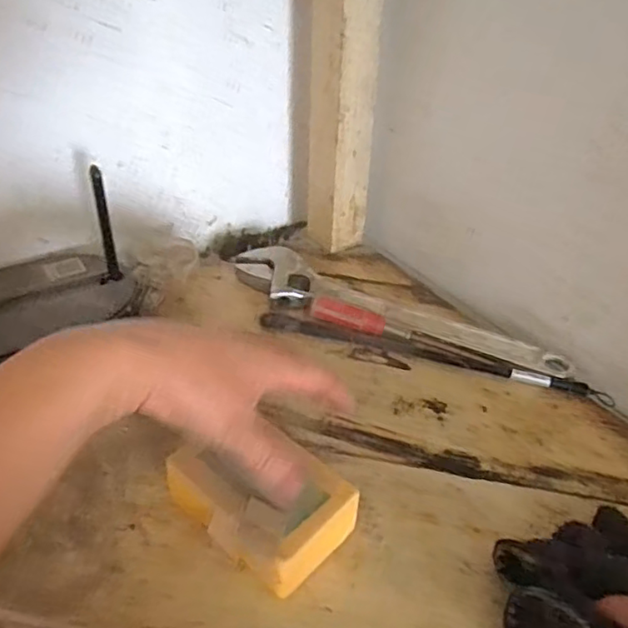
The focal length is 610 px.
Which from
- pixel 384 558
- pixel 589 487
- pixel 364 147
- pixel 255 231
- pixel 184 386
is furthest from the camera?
pixel 255 231

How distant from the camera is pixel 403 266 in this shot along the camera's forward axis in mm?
580

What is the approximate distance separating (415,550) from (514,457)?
101 mm

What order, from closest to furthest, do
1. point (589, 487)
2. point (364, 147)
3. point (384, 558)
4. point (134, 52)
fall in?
point (384, 558), point (589, 487), point (134, 52), point (364, 147)

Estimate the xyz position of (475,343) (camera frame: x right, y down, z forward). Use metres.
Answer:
(0.127, 0.023, 0.478)

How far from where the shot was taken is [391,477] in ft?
1.244

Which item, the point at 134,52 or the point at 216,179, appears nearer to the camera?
the point at 134,52

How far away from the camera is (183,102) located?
0.511 meters

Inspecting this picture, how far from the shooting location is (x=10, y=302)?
456 millimetres

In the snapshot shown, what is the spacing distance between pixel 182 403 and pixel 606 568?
230mm

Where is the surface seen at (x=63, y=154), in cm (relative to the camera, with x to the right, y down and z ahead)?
(-19.6, -12.5, 47.8)

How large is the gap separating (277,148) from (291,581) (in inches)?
15.63

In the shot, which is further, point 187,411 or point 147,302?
point 147,302

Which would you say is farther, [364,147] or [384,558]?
[364,147]

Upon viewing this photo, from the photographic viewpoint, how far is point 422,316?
50.1cm

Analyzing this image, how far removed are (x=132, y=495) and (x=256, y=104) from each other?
1.155ft

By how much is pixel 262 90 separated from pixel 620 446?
1.329 feet

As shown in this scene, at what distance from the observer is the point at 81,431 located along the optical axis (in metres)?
0.268

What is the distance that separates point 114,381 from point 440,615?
20.5 centimetres

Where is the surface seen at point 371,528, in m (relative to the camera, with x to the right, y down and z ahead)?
(0.034, 0.124, 0.353)

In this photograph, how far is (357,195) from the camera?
0.563m

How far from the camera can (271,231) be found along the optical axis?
2.105 feet

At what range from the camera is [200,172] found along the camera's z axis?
1.821ft
